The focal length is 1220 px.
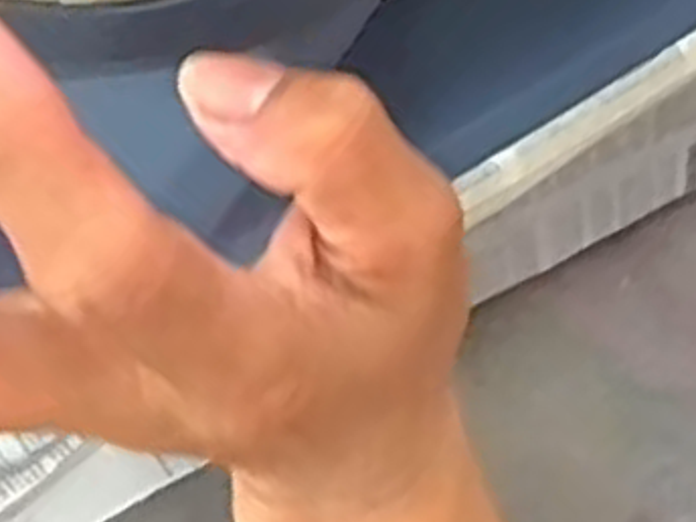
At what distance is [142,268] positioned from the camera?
0.19 metres

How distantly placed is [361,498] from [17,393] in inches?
3.95

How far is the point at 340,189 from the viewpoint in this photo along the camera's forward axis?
0.22 metres

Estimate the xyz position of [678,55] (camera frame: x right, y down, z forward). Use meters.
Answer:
(0.147, -0.092, 0.530)

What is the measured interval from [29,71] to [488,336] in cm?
56.5

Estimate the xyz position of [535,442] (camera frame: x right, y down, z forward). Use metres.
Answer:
(0.106, 0.103, 0.682)

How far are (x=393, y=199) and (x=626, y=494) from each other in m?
0.48

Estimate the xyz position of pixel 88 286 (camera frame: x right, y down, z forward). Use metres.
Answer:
(-0.037, 0.004, 0.183)

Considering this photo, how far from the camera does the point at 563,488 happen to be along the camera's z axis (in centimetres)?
67.5

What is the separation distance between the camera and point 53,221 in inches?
7.01

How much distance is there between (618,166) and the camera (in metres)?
0.63

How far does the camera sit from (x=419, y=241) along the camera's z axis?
0.23m

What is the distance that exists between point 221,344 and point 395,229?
0.146 ft

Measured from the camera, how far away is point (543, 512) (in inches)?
26.65

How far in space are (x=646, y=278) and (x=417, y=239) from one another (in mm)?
510

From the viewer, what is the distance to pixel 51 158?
0.18m

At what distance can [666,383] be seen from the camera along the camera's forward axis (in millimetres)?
683
